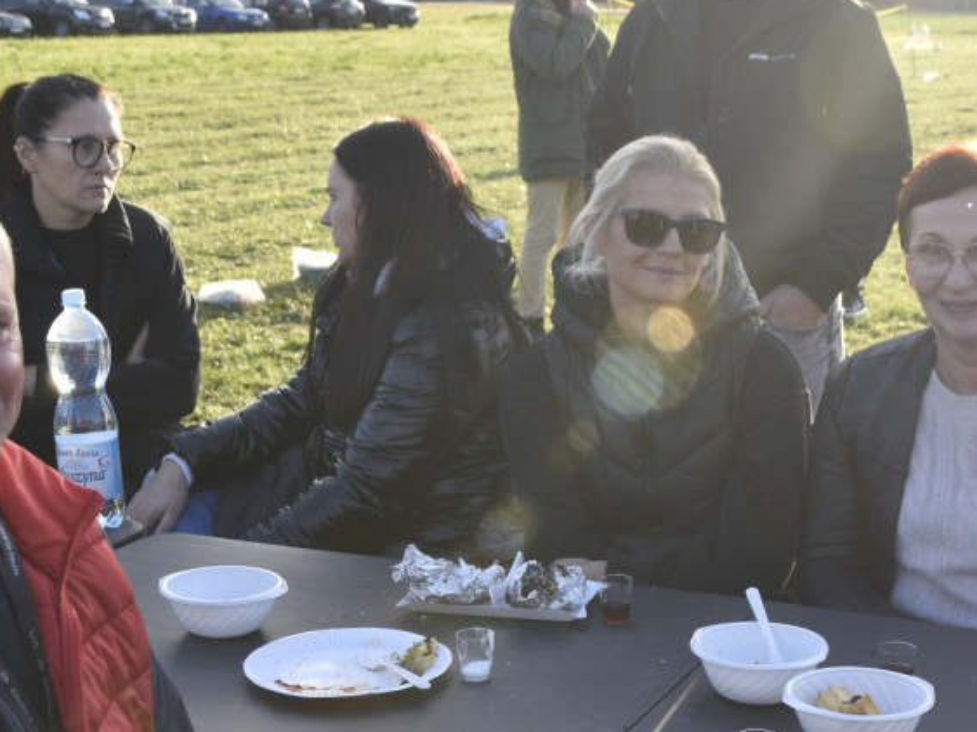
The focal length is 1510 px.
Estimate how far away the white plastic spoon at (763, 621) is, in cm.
247.4
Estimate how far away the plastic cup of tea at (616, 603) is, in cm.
267.4
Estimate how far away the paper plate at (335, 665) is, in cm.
247.7
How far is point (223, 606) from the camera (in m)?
2.652
